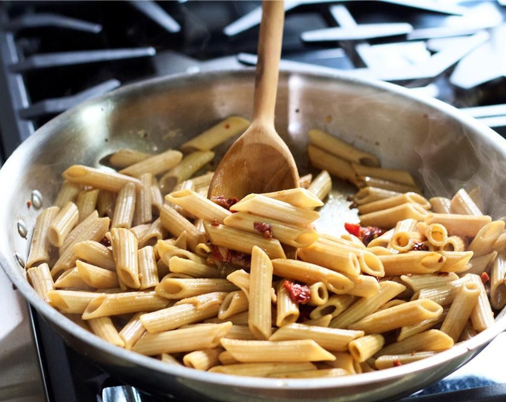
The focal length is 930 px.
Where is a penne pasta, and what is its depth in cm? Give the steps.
Position in the image: (276, 351)
Edges: (222, 346), (334, 357)
Size in the image = sqrt((334 - 222)**2 + (357 - 346)**2) = 113 px
Actual size ~ 5.1 cm
Depth = focal length * actual size / size in the image = 930 * 5.1 / 113 = 42.0 cm
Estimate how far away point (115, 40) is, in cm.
69.4
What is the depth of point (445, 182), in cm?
56.6
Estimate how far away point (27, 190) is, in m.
0.517
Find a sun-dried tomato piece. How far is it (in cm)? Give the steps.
Position in the image: (230, 256)
Edges: (211, 252), (250, 261)
Size in the image = sqrt((250 - 211)**2 + (261 - 252)**2) = 40 px
Actual size ~ 2.0 cm
Depth = focal length * actual size / size in the image = 930 * 2.0 / 40 = 46.5 cm
